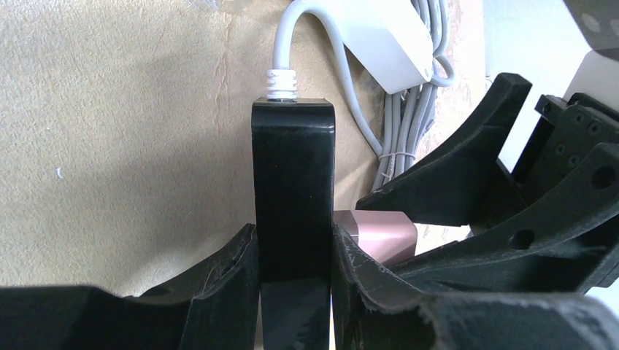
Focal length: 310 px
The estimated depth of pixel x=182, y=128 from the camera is six inches.
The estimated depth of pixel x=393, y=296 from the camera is three inches.
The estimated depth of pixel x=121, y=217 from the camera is five inches.
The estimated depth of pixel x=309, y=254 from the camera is five inches.
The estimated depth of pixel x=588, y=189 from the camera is four inches.
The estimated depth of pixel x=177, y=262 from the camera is six inches.
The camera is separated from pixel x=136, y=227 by five inches.
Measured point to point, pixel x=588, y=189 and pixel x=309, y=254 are four inches apart.
